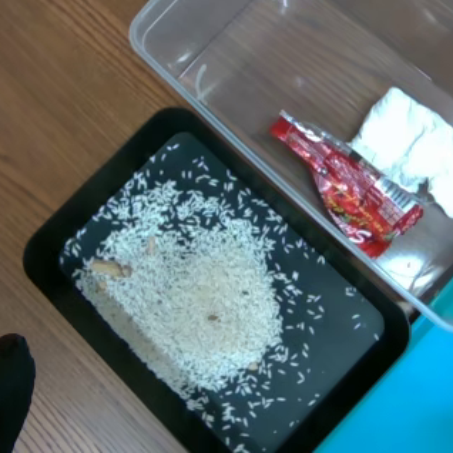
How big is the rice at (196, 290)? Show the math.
Real size ≈ 18.9 cm
Opposite edges: (108, 202), (262, 356)
Apparent size = sqrt((262 - 108)^2 + (356 - 202)^2) = 218 px
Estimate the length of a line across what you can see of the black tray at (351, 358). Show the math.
Real size ≈ 28.5 cm
Opposite edges: (93, 177), (337, 421)
Apparent size = sqrt((337 - 93)^2 + (421 - 177)^2) = 345 px
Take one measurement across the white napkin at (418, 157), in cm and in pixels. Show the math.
Real size ≈ 6.2 cm
Opposite edges: (401, 184), (443, 119)
Apparent size = sqrt((443 - 401)^2 + (184 - 119)^2) = 77 px
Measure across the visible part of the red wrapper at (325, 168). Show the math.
Real size ≈ 13.2 cm
Opposite edges: (275, 123), (400, 234)
Apparent size = sqrt((400 - 275)^2 + (234 - 123)^2) = 167 px
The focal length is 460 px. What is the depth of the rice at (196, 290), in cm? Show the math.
Depth = focal length * real size / apparent size = 460 * 18.9 / 218 = 39.9 cm
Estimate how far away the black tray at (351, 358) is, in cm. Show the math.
Depth = focal length * real size / apparent size = 460 * 28.5 / 345 = 38.0 cm
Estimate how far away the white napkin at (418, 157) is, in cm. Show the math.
Depth = focal length * real size / apparent size = 460 * 6.2 / 77 = 37.0 cm
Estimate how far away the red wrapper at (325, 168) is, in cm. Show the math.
Depth = focal length * real size / apparent size = 460 * 13.2 / 167 = 36.4 cm
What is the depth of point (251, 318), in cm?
39.2
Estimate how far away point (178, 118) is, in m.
0.414
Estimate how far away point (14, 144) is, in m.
0.433
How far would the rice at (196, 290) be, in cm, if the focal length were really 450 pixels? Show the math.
Depth = focal length * real size / apparent size = 450 * 18.9 / 218 = 39.0 cm
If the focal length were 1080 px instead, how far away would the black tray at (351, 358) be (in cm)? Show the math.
Depth = focal length * real size / apparent size = 1080 * 28.5 / 345 = 89.2 cm
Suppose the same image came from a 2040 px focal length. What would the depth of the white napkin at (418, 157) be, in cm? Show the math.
Depth = focal length * real size / apparent size = 2040 * 6.2 / 77 = 164.3 cm
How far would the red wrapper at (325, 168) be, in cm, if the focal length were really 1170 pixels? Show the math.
Depth = focal length * real size / apparent size = 1170 * 13.2 / 167 = 92.5 cm
